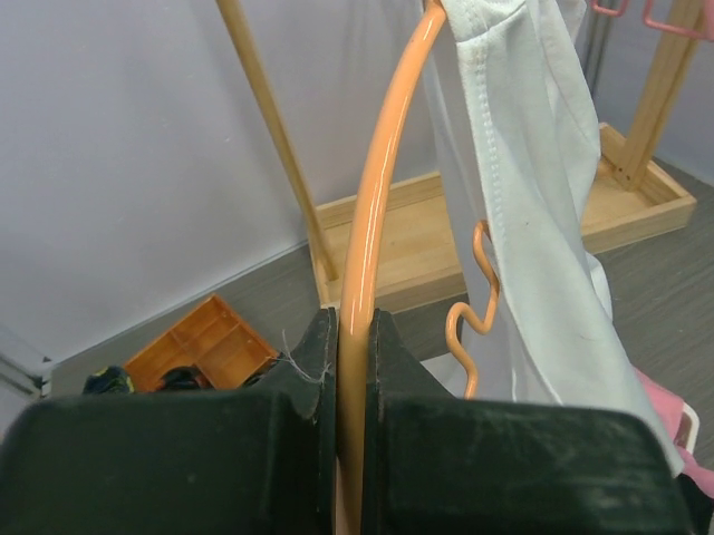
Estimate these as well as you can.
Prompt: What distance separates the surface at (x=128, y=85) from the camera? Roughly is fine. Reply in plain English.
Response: The camera is 55 cm from the surface at (x=128, y=85).

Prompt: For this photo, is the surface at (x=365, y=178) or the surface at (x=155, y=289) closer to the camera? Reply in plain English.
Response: I'd say the surface at (x=365, y=178).

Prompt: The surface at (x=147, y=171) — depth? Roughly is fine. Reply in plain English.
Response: About 62 cm.

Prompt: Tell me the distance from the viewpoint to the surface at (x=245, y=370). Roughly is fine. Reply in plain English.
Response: The camera is 65 cm from the surface at (x=245, y=370).

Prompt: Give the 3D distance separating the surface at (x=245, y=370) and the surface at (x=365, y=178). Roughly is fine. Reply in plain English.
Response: I get 56 cm.

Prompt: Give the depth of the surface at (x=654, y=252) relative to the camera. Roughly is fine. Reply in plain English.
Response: Its depth is about 64 cm.

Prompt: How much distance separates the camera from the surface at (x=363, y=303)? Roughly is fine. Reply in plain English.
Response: Somewhere near 12 cm.

